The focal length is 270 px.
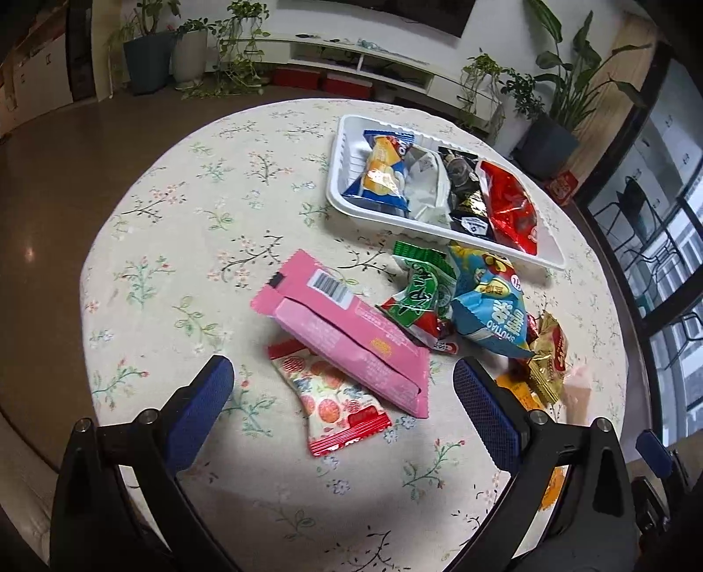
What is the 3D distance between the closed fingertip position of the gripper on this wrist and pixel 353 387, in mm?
24

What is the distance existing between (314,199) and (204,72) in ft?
7.50

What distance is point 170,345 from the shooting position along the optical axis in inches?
5.45

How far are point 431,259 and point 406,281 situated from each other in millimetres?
28

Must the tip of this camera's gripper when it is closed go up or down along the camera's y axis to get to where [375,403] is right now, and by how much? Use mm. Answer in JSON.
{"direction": "down", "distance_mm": 32}

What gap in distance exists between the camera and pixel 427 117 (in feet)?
1.42

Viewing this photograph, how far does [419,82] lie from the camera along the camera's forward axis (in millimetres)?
1539

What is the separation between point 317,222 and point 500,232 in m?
0.18

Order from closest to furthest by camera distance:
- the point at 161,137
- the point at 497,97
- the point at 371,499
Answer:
the point at 371,499 < the point at 161,137 < the point at 497,97

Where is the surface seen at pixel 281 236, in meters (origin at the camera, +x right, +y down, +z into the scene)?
(-0.047, -0.035, 0.204)

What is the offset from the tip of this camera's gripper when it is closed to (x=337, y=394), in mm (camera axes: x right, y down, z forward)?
(-3, 24, 3)

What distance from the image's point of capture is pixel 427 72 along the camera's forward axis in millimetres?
1354

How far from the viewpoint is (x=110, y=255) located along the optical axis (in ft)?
0.51

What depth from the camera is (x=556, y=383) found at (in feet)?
0.54

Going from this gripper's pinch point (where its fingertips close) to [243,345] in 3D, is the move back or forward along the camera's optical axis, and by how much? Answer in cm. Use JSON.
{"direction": "forward", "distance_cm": 2.1}

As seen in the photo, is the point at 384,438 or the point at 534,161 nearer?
the point at 384,438

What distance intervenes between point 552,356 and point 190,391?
24.5 cm

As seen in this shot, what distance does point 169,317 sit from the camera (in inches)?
5.82

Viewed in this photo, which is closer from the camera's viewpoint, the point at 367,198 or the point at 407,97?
the point at 367,198

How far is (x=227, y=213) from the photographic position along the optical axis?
0.670 feet

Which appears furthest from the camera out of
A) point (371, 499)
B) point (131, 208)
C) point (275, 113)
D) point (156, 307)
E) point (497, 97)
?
point (497, 97)

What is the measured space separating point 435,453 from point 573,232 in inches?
18.90

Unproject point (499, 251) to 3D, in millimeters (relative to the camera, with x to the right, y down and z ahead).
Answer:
(141, -27, 215)

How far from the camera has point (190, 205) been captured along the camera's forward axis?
20.1cm

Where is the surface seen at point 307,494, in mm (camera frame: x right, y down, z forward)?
(-19, 113, 111)

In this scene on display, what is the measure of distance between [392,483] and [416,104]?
2.21 m

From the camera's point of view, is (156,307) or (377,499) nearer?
(377,499)
